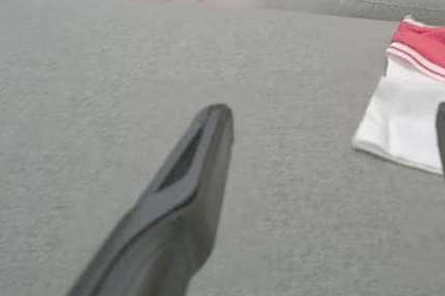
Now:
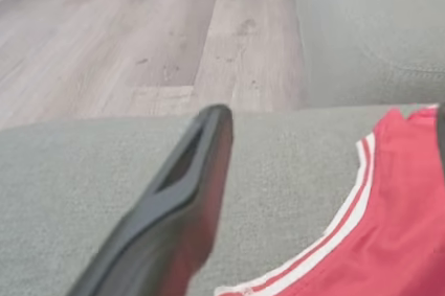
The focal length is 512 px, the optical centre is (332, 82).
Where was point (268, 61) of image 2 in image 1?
[237, 6]
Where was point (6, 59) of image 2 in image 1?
out of view
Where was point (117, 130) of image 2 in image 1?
out of view
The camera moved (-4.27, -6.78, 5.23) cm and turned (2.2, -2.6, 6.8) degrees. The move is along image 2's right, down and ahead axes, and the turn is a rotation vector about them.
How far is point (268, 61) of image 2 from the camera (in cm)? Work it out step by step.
Match in image 1: (237, 6)
Lens distortion: small
With the camera's turn undone = (237, 6) rotated by (-2.2, 2.6, -6.8) degrees = (254, 37)
Parallax in y = 37 − 61 = -24 px
Pixels from centre = 37 − 82 = -45 px
Depth = (focal length × move down − pixels from centre × move ahead) ÷ parallax = (512 × (-6.78) − (-45) × 5.23) ÷ (-24) = (-3471.36 − (-235.35)) ÷ (-24) = -3236.01 ÷ (-24) = 134.8 cm
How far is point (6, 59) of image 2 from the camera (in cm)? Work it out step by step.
Match in image 1: out of view, so can't triangulate
Estimated depth ≈ 130.4 cm
